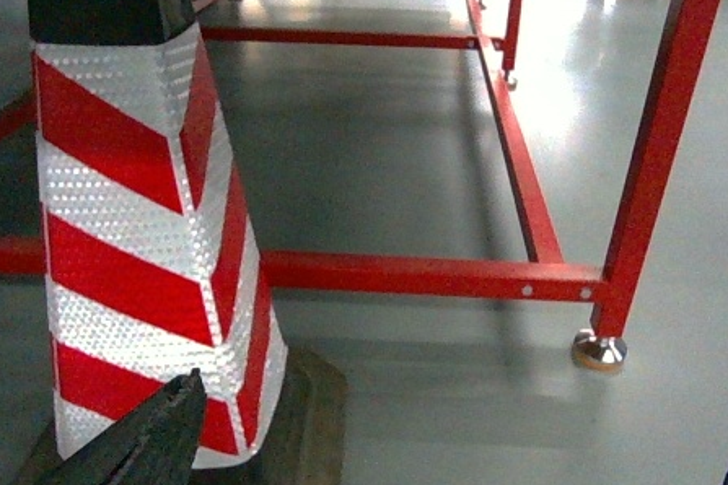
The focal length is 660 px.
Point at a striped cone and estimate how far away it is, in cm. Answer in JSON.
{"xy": [155, 284], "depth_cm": 57.0}
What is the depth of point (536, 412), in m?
0.88
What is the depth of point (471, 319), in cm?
104.7
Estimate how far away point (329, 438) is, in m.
0.79
